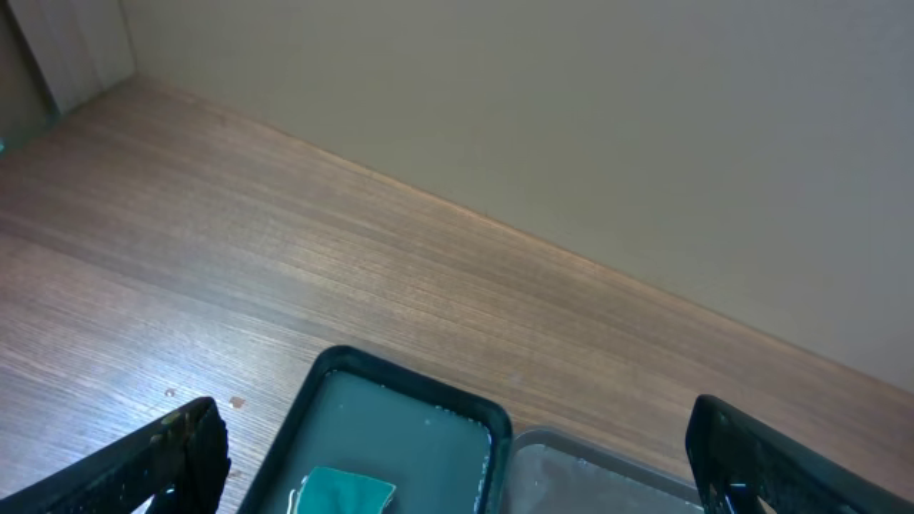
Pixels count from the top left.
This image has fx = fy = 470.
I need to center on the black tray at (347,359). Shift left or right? left
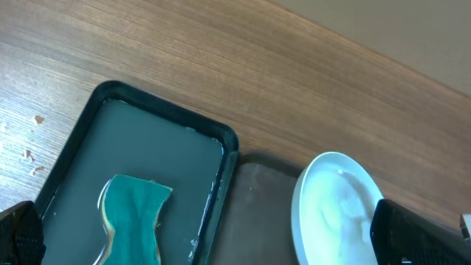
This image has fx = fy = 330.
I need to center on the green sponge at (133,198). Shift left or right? left
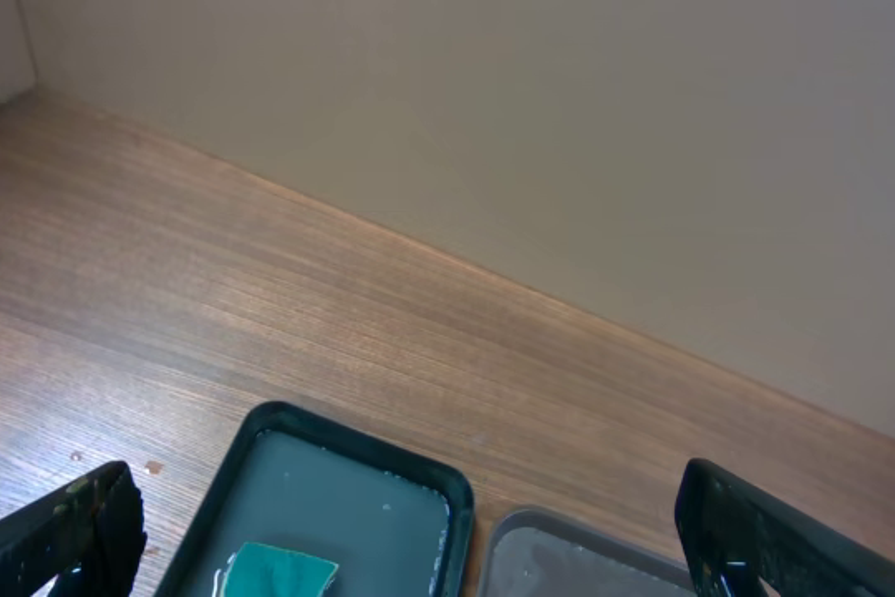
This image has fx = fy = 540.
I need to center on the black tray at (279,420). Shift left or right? left
